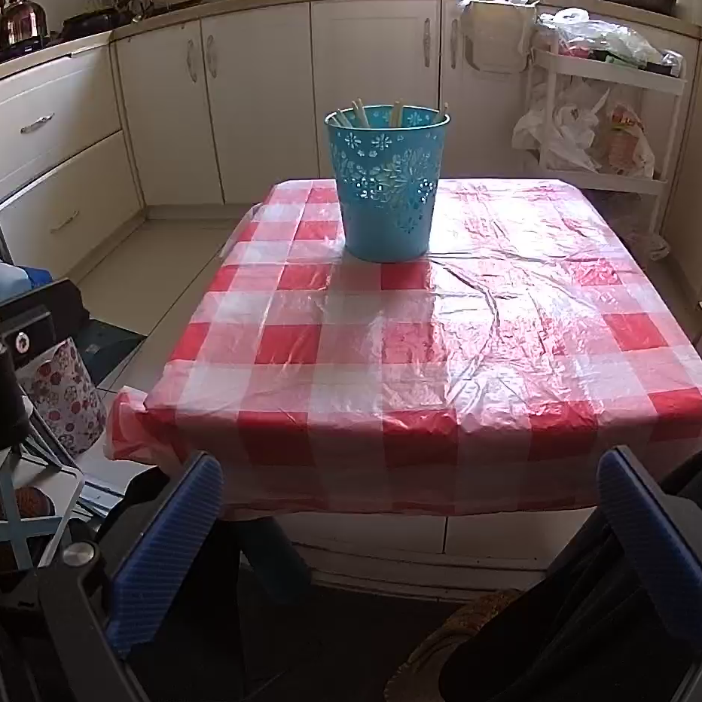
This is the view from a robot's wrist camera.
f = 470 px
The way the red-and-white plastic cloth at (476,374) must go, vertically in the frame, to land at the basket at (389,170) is up.
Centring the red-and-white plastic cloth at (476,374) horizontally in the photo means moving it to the left.
